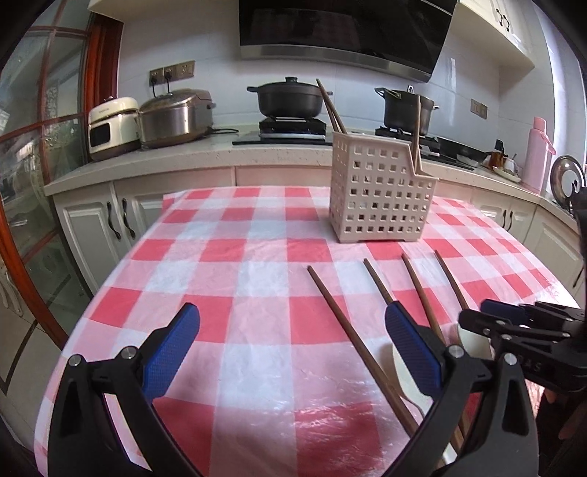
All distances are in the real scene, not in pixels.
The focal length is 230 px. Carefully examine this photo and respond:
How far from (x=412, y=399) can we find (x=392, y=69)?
1.19 meters

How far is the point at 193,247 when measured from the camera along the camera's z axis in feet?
0.98

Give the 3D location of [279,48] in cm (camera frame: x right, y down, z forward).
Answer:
(-5.8, -81.2, 69.9)

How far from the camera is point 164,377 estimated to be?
6.7cm

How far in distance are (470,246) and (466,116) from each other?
1.23 m

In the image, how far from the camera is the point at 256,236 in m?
0.33

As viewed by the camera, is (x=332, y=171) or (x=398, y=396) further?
(x=332, y=171)

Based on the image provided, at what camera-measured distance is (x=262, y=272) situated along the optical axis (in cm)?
25.9

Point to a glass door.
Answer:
[40,165]

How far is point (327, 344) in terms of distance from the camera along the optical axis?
0.18m

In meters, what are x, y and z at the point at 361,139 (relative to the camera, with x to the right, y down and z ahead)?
(0.080, -0.119, 0.238)

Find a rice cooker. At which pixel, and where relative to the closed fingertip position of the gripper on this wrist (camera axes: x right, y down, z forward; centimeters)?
(176, 117), offset (-38.3, -44.3, 46.6)

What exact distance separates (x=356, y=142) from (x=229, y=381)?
272mm

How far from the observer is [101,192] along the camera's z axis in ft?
1.62

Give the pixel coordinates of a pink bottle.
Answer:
[536,154]

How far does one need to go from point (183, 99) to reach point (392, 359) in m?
0.84

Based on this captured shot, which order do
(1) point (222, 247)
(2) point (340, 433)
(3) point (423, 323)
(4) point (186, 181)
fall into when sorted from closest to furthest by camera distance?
(2) point (340, 433), (3) point (423, 323), (1) point (222, 247), (4) point (186, 181)

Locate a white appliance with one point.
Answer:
(112, 125)

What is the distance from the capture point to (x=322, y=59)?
75.2 cm

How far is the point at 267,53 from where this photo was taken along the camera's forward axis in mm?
718
